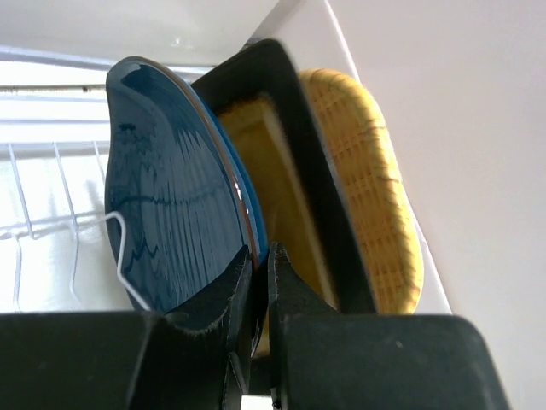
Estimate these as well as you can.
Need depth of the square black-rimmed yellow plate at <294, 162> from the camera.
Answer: About 18.5 cm
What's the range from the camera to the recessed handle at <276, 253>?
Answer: No recessed handle visible
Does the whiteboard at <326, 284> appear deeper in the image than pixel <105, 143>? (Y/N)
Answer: Not found
